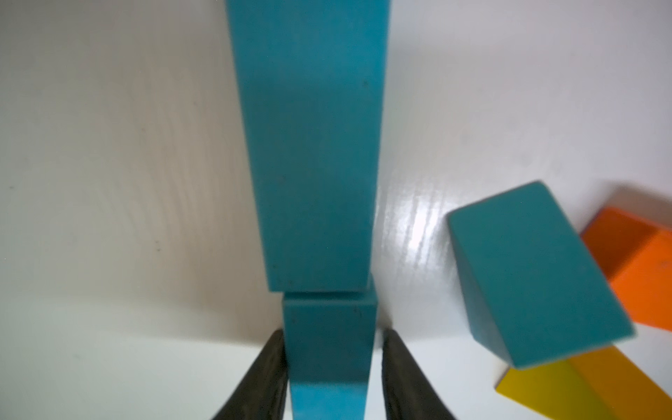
What move in the gripper's own frame would carry the fingertips to the teal wedge?
A) 5.6 cm to the right, 4.3 cm down and 1.2 cm back B) 5.6 cm to the right, 4.3 cm up and 1.2 cm back C) 5.6 cm to the left, 4.3 cm up and 1.2 cm back D) 5.6 cm to the left, 4.3 cm down and 1.2 cm back
Answer: B
What is the distance that the fingertips are from the teal bar?
A) 1.0 cm B) 2.1 cm
Answer: B
